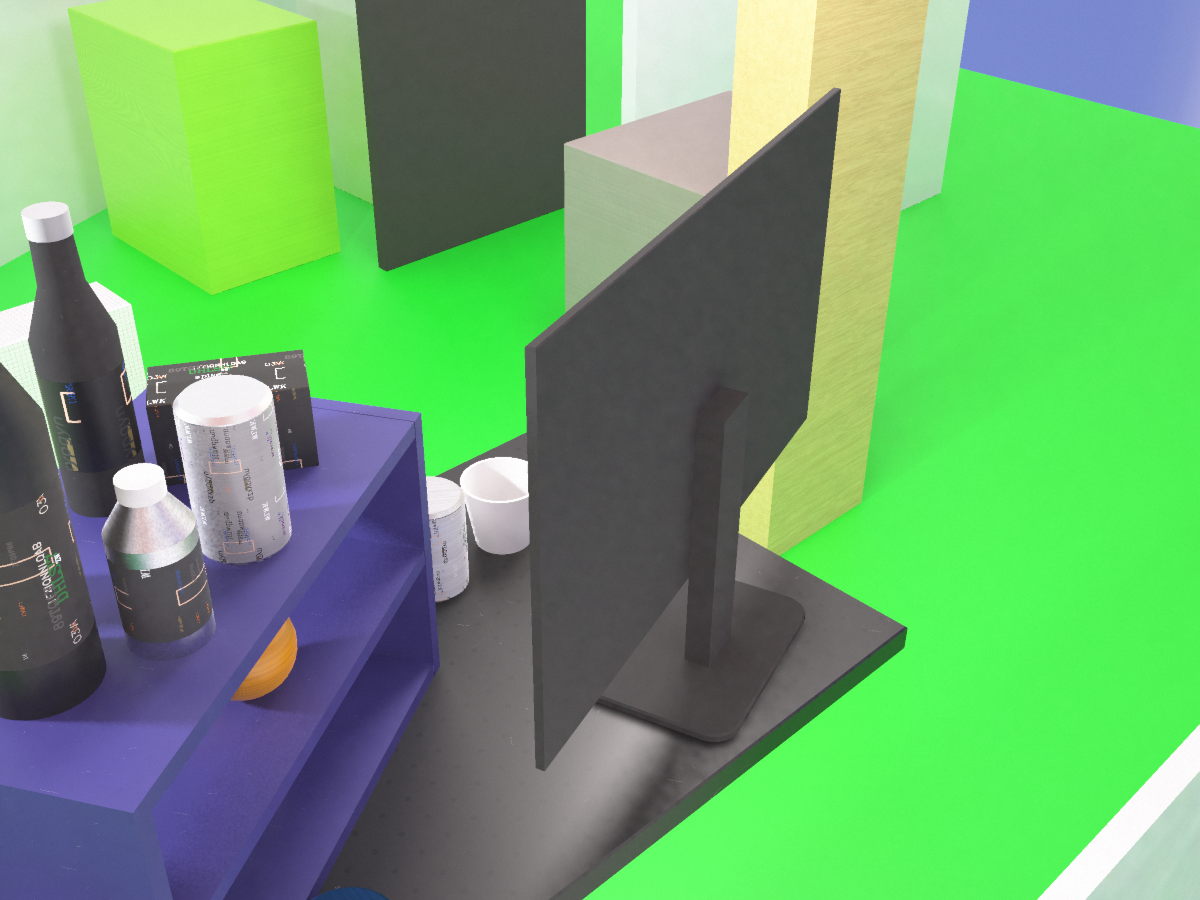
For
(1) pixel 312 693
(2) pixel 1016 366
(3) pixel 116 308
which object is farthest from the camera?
(2) pixel 1016 366

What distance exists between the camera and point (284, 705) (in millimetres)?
1025

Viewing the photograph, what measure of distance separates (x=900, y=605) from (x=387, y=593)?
66.11 inches

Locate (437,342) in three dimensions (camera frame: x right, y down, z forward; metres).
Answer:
(-0.426, -0.282, 3.531)

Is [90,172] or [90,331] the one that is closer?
[90,331]

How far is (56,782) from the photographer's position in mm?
779

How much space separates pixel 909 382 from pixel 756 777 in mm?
1430

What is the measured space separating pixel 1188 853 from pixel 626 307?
577 mm

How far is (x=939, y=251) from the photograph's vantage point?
4044 mm

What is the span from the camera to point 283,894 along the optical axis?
1039 mm

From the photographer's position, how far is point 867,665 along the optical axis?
1305 mm

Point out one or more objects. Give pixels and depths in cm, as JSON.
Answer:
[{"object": "bottle", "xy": [157, 567], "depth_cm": 83.1}]

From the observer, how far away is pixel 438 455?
10.069ft

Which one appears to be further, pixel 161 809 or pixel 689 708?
pixel 689 708

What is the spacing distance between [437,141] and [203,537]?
3.044 meters

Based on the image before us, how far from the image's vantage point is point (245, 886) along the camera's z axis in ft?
3.427

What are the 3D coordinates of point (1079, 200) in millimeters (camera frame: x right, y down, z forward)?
(1562, -813, 4394)

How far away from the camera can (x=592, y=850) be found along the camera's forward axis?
3.596ft
